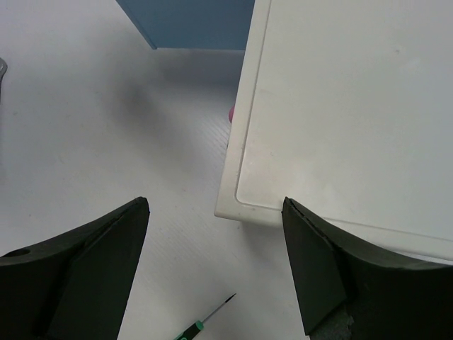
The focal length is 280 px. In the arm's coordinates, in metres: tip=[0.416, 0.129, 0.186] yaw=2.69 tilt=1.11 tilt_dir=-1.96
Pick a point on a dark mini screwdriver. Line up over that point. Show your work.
Dark mini screwdriver: pixel (197, 327)
Where the gripper would land: (217, 206)
Offset right in the picture ≈ -0.044 m
Offset up in the picture ≈ -0.114 m
Picture right, in the arm's axes = (cos(yaw), sin(yaw)) = (cos(2.69), sin(2.69)) = (-0.900, 0.436)
Picture up, in the arm's axes = (-sin(yaw), cos(yaw)) = (-0.436, -0.900)
Move = offset right × picture right + offset up × picture up = -0.044 × (-0.900, 0.436) + (-0.114) × (-0.436, -0.900) = (0.089, 0.083) m
Goal = tip + move = (0.416, 0.129) + (0.089, 0.083) = (0.505, 0.212) m
Length of the move = √(0.089² + 0.083²) = 0.122 m
Already lined up (within 0.02 m)? 0.122 ≥ 0.02, so no
